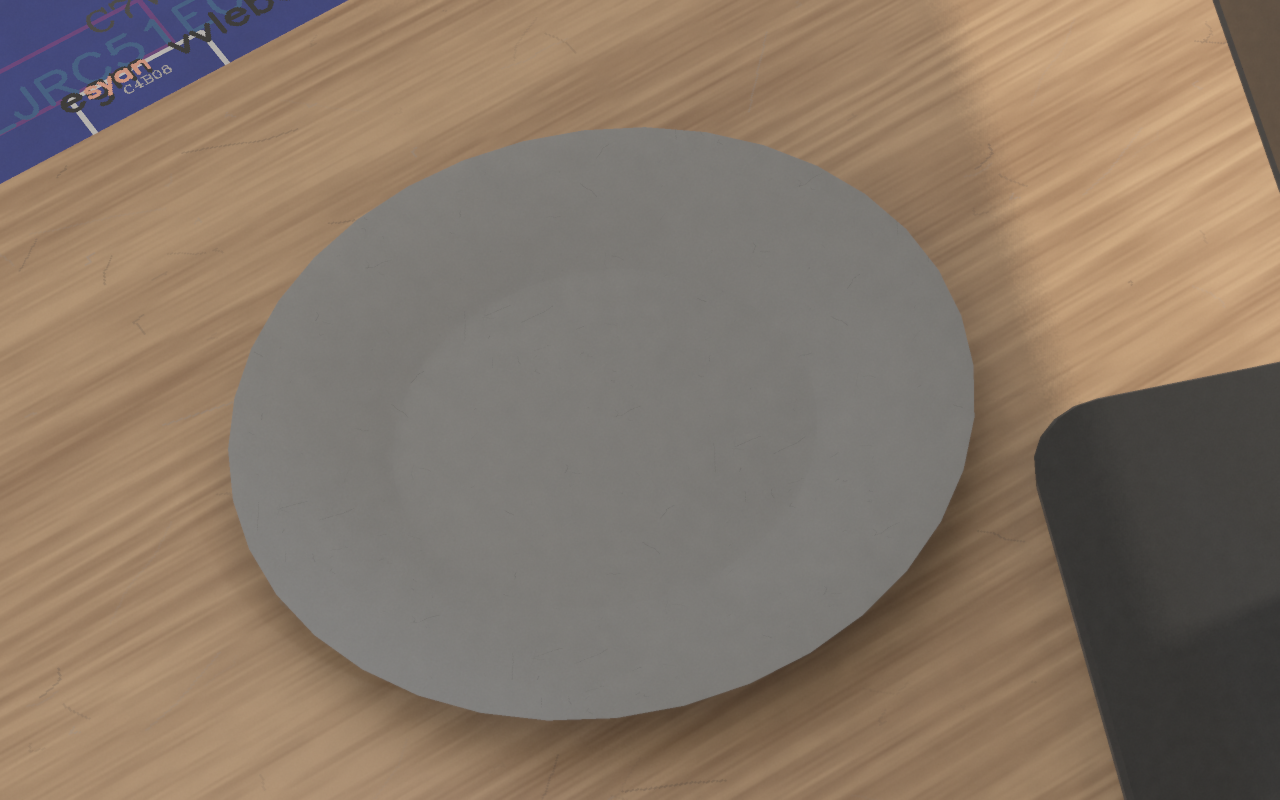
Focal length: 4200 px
- How far from the camera would you say the plate near x=601, y=423 is?
- roughly 1.35 m
- Compute the depth of pixel x=333, y=462 in camera coordinates.
- roughly 1.35 m
- What's the camera's distance to pixel x=1093, y=562?
- roughly 1.29 m
- the camera and pixel x=766, y=659 less than 0.9 m apart? Reply YES or NO.
- NO
- Estimate, in the real 3D scene, the distance from the plate near x=601, y=423 to pixel x=446, y=169.
- roughly 0.12 m
- If you measured straight from pixel x=1093, y=562 to pixel x=25, y=240 with a ruler, what would you get?
- roughly 0.39 m
- I'm checking: pixel x=446, y=169 further than 0.7 m from the camera? Reply YES or NO.
- YES
